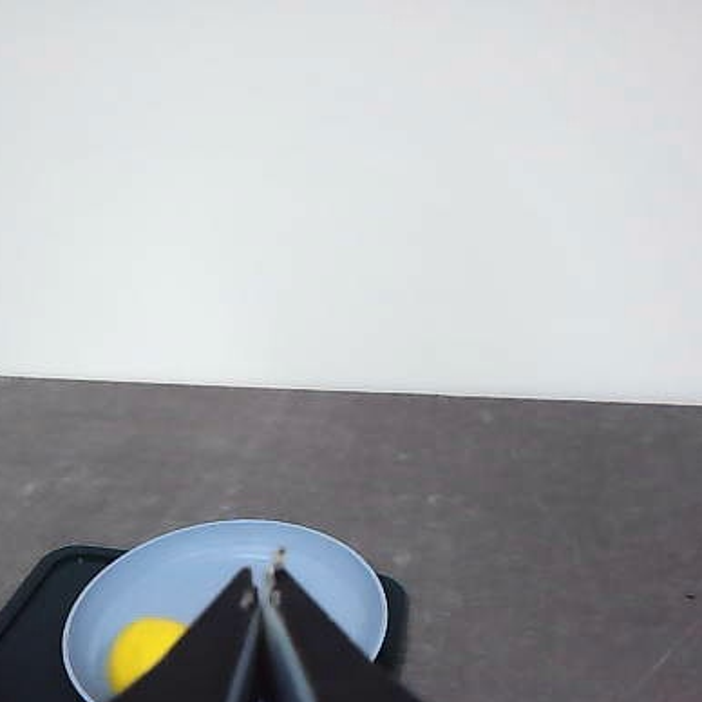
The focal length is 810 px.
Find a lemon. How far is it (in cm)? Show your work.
Position in the image: (145, 641)
Edge pixels: (109, 676), (166, 619)
Size in pixels = sqrt((166 - 109)^2 + (676 - 619)^2) = 81 px
Real size: about 4.3 cm
Distance from the camera = focal length * real size / size in pixels = 810 * 4.3 / 81 = 43.0 cm
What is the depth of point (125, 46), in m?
0.736
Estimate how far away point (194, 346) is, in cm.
85.5
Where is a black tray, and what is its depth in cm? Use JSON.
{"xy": [8, 683], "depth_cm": 49.9}
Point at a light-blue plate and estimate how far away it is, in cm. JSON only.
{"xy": [169, 578], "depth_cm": 55.4}
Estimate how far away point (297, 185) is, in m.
0.756
